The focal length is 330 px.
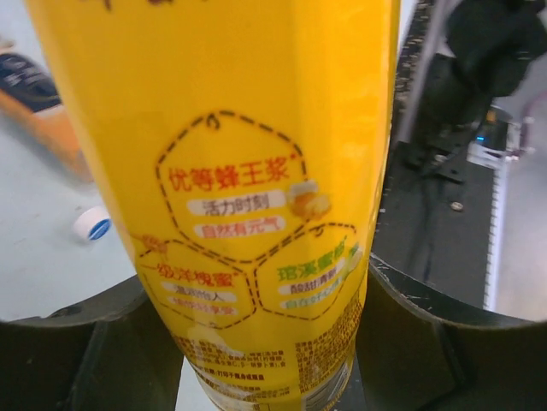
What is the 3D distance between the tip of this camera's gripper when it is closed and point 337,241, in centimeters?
8.6

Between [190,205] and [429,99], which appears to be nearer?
[190,205]

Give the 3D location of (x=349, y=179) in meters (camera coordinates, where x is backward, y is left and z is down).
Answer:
(-0.060, -0.013, -0.005)

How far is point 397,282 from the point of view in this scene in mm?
98

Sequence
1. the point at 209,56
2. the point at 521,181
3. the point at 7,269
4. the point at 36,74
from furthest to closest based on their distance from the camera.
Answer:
the point at 521,181 > the point at 36,74 > the point at 7,269 > the point at 209,56

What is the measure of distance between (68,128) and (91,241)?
105 millimetres

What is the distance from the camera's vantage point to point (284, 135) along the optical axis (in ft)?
0.163

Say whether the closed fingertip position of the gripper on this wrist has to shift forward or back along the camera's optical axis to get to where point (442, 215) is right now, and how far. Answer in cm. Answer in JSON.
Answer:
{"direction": "forward", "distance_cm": 20.4}

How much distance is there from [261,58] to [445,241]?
0.349m

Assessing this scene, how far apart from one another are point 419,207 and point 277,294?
0.330 meters

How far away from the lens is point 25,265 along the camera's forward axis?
29.4 centimetres

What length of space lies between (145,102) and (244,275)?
3.4 cm

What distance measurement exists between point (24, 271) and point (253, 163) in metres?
0.334

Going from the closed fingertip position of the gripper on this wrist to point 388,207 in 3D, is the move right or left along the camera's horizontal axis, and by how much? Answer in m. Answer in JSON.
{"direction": "right", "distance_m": 0.120}

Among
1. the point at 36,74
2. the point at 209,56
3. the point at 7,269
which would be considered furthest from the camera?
the point at 36,74

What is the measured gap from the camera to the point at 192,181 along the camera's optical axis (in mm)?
52

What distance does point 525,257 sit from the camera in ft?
1.127

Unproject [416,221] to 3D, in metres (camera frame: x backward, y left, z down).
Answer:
(-0.348, -0.147, 0.014)

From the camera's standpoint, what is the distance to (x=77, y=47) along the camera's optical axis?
4.5cm

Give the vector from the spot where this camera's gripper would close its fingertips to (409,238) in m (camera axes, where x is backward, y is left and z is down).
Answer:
(-0.190, -0.138, 0.013)

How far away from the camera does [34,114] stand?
308 mm

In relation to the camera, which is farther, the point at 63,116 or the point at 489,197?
the point at 489,197

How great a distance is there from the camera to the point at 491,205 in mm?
366

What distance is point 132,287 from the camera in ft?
0.300

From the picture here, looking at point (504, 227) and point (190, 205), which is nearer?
point (190, 205)

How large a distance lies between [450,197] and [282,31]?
37.3cm

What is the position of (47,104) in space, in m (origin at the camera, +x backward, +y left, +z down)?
(-0.310, 0.215, -0.097)
